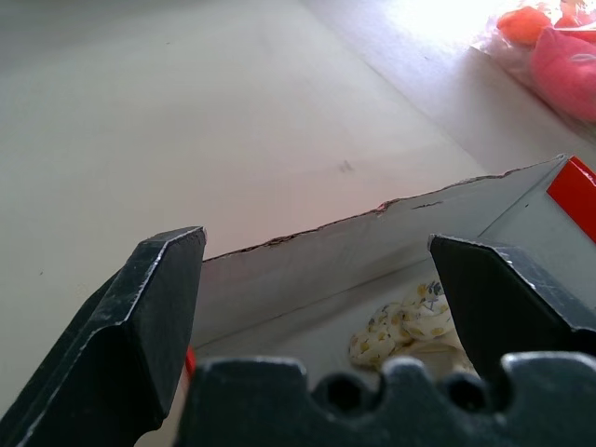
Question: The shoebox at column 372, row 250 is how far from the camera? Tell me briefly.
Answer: Somewhere near 0.146 meters.

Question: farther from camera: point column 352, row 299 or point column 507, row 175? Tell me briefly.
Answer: point column 352, row 299

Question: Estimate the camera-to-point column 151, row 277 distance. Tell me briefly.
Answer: It's about 0.064 meters away.

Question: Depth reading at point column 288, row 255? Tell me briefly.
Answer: Approximately 0.118 meters.

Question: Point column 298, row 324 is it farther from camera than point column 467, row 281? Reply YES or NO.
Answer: YES

